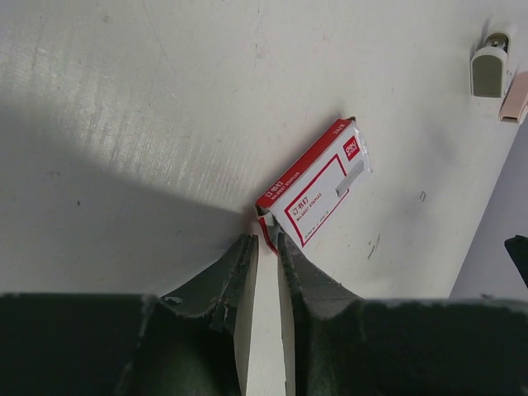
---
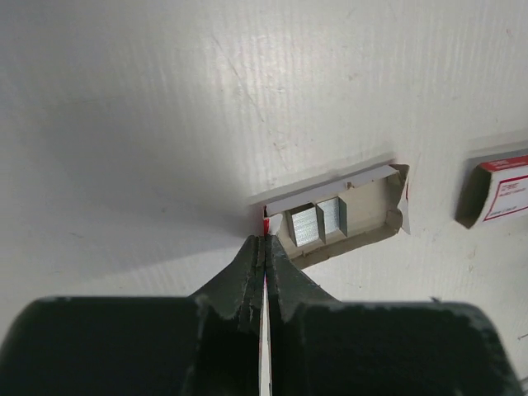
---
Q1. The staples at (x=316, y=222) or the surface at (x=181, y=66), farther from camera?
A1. the staples at (x=316, y=222)

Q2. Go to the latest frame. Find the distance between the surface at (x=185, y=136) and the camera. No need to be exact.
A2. ~12 centimeters

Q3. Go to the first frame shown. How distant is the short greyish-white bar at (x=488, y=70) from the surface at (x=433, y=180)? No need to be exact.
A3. ~11 centimeters

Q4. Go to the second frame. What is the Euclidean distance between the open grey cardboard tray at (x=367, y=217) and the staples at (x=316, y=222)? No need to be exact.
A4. ~3 centimeters

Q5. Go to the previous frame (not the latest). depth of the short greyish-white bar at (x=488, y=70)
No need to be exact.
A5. ~30 centimeters

